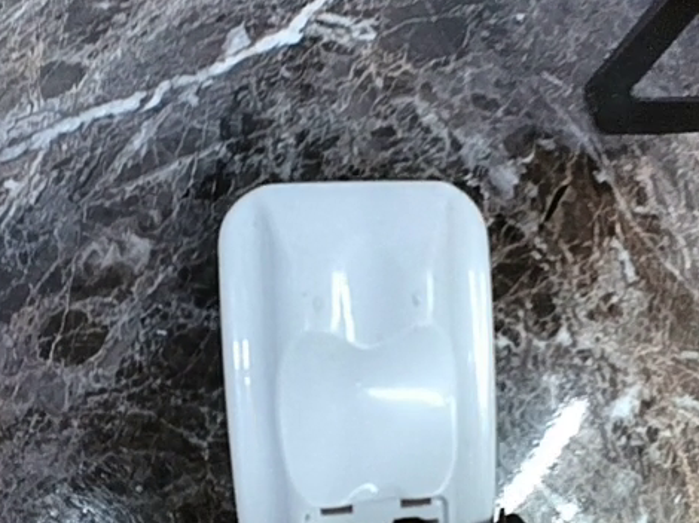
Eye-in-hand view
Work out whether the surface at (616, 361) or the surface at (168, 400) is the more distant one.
surface at (616, 361)
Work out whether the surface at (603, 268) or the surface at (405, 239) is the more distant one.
surface at (603, 268)
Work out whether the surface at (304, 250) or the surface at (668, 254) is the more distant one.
surface at (668, 254)
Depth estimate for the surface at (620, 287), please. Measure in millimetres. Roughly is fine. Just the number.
149
